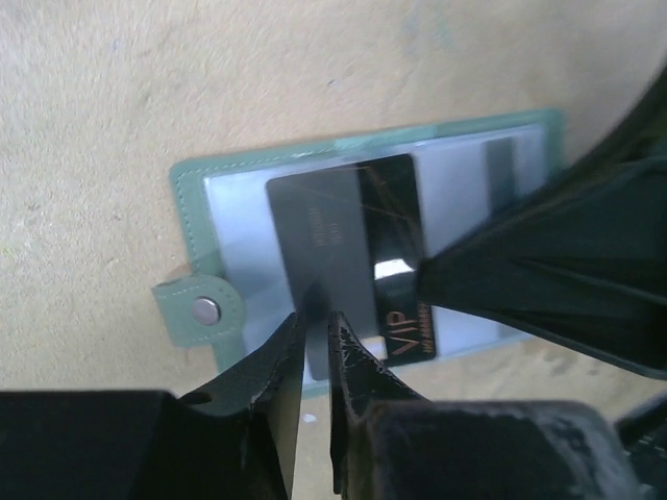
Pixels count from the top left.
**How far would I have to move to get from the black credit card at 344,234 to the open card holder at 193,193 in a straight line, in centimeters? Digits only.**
5.7

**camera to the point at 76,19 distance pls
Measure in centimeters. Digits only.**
12.1

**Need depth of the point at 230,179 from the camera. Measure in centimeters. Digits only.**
14.5

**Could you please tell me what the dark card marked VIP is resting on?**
The dark VIP card is resting on the pale inside of a green-edged holder.

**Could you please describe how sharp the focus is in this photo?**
Soft and somewhat blurry.

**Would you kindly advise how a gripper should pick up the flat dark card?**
Grip it gently by its edges so that it isn't bent or scratched.

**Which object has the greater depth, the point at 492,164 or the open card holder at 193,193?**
point at 492,164

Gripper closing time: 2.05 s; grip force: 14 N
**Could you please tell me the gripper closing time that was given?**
The gripper closing time is 2.05 s.

